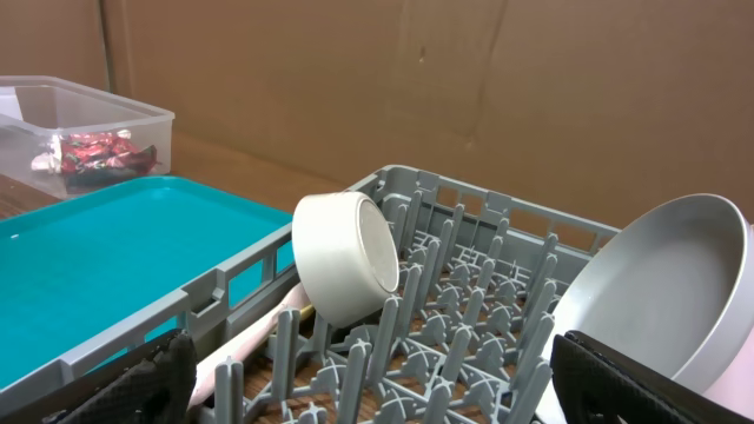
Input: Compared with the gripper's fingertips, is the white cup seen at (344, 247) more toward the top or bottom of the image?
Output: top
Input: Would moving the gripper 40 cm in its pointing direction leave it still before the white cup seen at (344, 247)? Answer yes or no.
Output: no
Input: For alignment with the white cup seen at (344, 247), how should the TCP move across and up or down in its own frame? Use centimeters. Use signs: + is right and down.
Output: [-2.2, 7.0]
